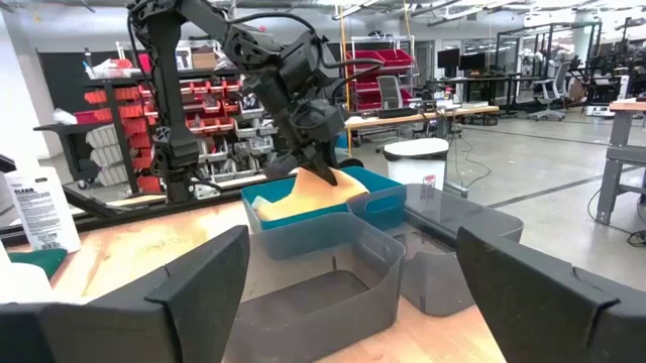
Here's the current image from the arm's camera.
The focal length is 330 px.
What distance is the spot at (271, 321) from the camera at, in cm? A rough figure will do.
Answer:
36 cm
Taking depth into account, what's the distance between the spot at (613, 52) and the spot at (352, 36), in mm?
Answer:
3983 mm
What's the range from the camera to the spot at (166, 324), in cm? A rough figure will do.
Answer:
6 cm
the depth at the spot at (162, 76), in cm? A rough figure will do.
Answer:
62 cm
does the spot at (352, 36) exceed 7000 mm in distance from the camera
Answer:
No
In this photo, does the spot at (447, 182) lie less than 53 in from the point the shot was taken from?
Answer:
No
